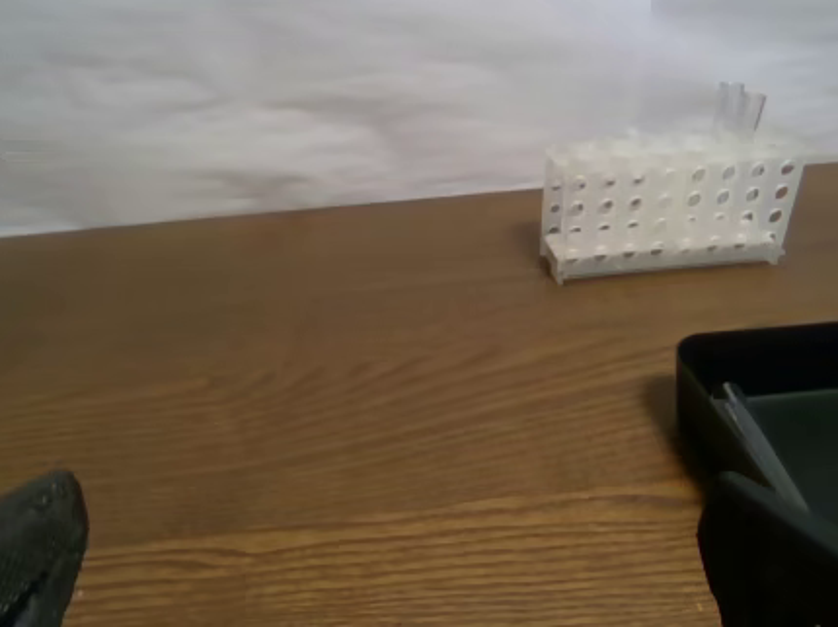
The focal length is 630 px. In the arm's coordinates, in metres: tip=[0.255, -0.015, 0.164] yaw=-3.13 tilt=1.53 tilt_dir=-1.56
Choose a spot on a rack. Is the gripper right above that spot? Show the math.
Rack: pixel (673, 205)
Going straight down, the gripper lands: below the image
Offset right in the image ≈ 0.180 m
Offset up in the image ≈ 0.373 m
Image right, in the arm's axes = (cos(yaw), sin(yaw)) = (cos(-3.13), sin(-3.13)) = (-1.000, -0.012)
Image up, in the arm's axes = (-sin(yaw), cos(yaw)) = (0.012, -1.000)
Move = offset right × image right + offset up × image up = 0.180 × (-1.000, -0.012) + 0.373 × (0.012, -1.000) = (-0.176, -0.375) m
Target = tip + move = (0.255, -0.015) + (-0.176, -0.375) = (0.079, -0.390) m
Distance to move = √((-0.176)² + (-0.375)²) = 0.414 m
Lined up (within 0.02 m)? 0.414 ≥ 0.02, so no
